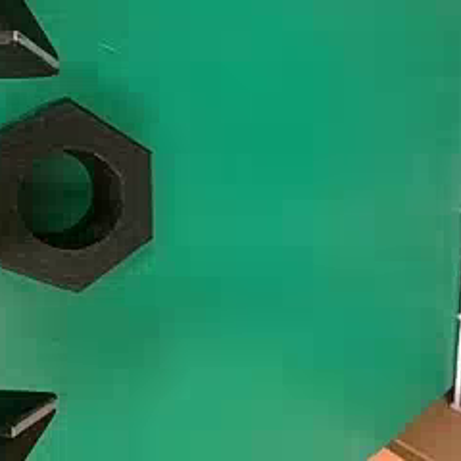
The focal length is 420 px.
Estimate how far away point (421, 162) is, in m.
0.486
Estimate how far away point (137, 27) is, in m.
0.263
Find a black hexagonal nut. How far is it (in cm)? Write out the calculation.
Location: (66, 258)
Opposite edges: (49, 103), (69, 288)
Span in pixels = √((69 - 49)² + (288 - 103)²) = 186 px
Actual span ≈ 9.2 cm
Depth = focal length · actual span / span in pixels = 420 · 9.2 / 186 = 20.8 cm
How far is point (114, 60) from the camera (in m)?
0.258
